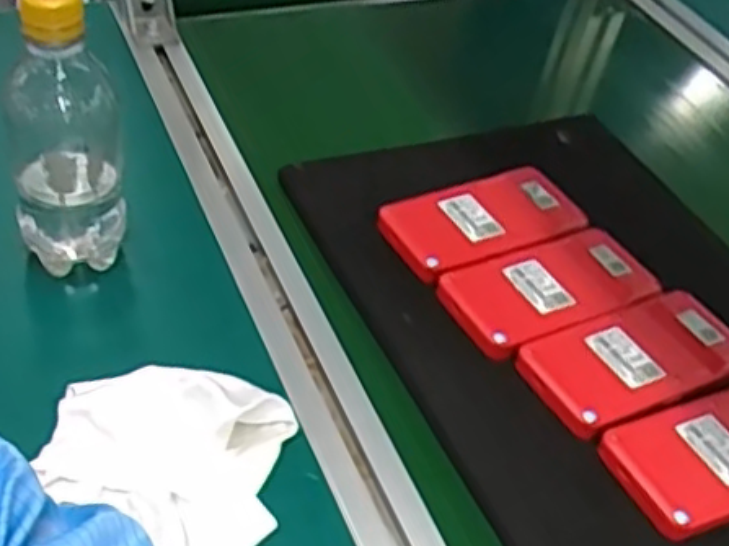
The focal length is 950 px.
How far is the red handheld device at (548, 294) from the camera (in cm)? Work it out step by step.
Opposite edges: (457, 324), (626, 250)
True size ≈ 10.5 cm
Size in pixels = √((626 − 457)² + (324 − 250)²) = 184 px
Distance from the camera = focal length × true size ÷ size in pixels = 950 × 10.5 ÷ 184 = 54.2 cm
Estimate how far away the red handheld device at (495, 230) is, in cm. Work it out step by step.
Opposite edges: (394, 249), (560, 189)
True size ≈ 10.7 cm
Size in pixels = √((560 − 394)² + (249 − 189)²) = 177 px
Distance from the camera = focal length × true size ÷ size in pixels = 950 × 10.7 ÷ 177 = 57.4 cm
